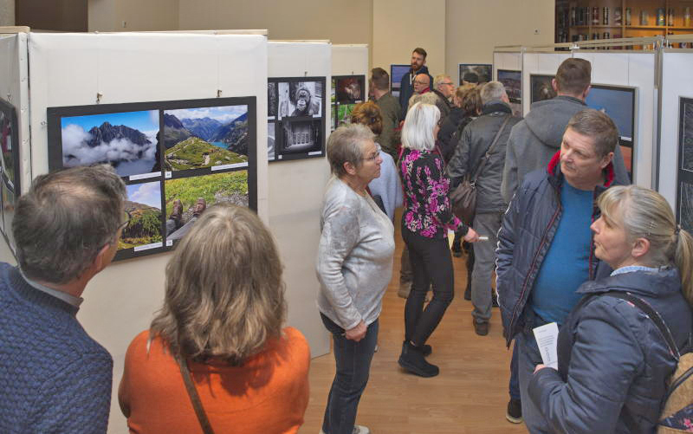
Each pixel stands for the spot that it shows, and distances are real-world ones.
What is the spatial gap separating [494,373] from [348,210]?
2290 millimetres

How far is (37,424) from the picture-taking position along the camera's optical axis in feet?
5.01

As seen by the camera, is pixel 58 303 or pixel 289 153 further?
pixel 289 153

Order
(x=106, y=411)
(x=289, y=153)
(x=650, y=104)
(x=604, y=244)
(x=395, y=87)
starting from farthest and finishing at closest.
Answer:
(x=395, y=87)
(x=289, y=153)
(x=650, y=104)
(x=604, y=244)
(x=106, y=411)

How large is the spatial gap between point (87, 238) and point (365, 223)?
172cm

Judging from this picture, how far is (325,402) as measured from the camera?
4.45 meters

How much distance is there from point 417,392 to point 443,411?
294 millimetres

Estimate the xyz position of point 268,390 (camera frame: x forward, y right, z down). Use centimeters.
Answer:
(177, -18, 41)

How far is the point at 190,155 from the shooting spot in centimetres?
346

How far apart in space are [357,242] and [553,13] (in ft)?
39.4

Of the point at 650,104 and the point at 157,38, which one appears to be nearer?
the point at 157,38

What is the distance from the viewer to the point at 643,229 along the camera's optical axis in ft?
6.70

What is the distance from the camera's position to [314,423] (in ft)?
13.7

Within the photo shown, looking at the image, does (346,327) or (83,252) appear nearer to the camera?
(83,252)

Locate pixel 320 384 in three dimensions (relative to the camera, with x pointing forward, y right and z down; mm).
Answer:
(4691, -165, 1045)

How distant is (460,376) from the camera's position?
16.0ft

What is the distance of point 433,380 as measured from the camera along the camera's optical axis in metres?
4.81

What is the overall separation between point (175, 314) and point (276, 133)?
3000 millimetres

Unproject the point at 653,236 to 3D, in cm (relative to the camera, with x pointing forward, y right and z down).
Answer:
(204, 83, 5)

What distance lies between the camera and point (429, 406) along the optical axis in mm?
4434

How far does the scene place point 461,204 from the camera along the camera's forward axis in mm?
5457

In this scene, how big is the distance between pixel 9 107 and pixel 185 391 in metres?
1.80

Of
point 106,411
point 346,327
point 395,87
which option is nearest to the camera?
point 106,411
